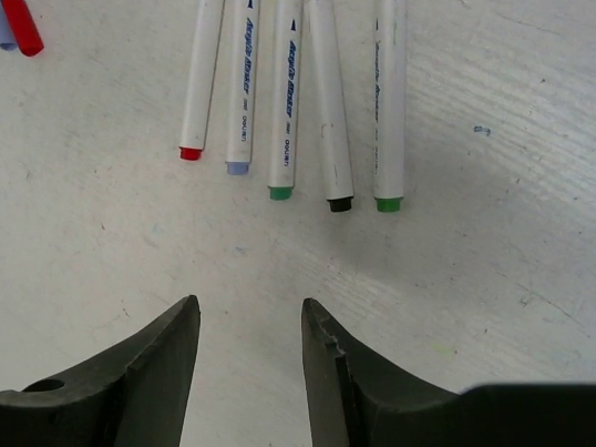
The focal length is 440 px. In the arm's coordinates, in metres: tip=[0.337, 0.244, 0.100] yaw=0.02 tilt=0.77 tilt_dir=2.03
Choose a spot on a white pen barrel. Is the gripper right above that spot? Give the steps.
White pen barrel: at (391, 26)
Going straight down, the gripper lands at: (317, 262)
Gap right in the image ≈ 0.033 m
Gap up in the image ≈ 0.105 m
Image right, in the arm's axes = (cos(yaw), sin(yaw)) = (cos(0.02), sin(0.02)) = (1.000, 0.020)
Image up, in the arm's axes = (-sin(yaw), cos(yaw)) = (-0.020, 1.000)
Move = gap right × image right + gap up × image up = 0.033 × (1.000, 0.020) + 0.105 × (-0.020, 1.000) = (0.031, 0.106) m
New position = tip + move = (0.337, 0.244) + (0.031, 0.106) = (0.368, 0.350) m
Length of the move = √(0.031² + 0.106²) = 0.110 m
Lined up (within 0.02 m)? 0.110 ≥ 0.02, so no
